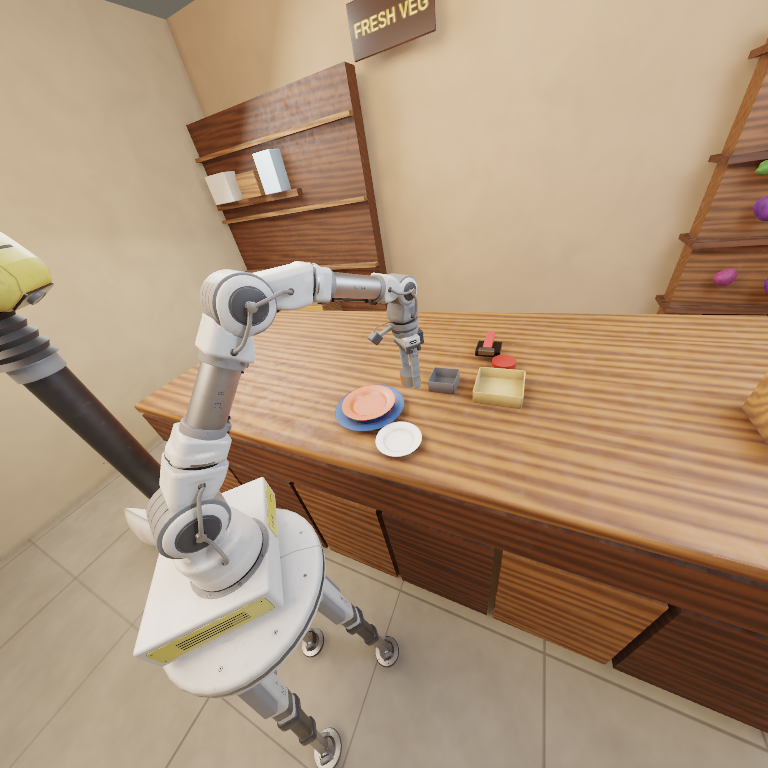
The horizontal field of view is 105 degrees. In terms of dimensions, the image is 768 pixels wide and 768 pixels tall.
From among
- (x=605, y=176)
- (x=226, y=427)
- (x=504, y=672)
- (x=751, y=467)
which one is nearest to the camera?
(x=226, y=427)

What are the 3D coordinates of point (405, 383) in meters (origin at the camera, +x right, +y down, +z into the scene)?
(0.057, -0.001, 0.775)

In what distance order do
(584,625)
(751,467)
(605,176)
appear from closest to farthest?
1. (751,467)
2. (584,625)
3. (605,176)

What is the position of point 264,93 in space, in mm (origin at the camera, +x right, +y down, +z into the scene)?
(-969, -2355, 2365)

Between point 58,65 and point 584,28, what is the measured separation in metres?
3.170

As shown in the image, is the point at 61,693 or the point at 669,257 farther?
the point at 669,257

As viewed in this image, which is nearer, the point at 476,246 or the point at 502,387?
the point at 502,387

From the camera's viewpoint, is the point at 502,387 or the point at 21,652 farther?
the point at 21,652

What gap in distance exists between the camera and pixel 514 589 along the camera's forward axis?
95.4 centimetres

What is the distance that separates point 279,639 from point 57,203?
9.557 feet

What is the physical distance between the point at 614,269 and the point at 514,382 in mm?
1815

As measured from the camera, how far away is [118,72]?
6.937ft

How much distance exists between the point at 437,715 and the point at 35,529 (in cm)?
275.3

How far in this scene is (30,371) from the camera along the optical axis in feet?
1.336

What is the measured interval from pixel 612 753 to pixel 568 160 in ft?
9.326

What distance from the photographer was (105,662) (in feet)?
4.385

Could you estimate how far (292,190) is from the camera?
244.1 cm

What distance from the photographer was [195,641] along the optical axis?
19.84 inches

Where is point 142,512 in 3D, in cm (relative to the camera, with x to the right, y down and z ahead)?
(-139.0, 74.0, 167.9)

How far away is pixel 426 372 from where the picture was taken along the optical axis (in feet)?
4.049

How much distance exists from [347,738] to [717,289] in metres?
2.980

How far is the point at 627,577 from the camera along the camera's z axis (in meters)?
0.699

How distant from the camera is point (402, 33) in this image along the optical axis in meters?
1.761
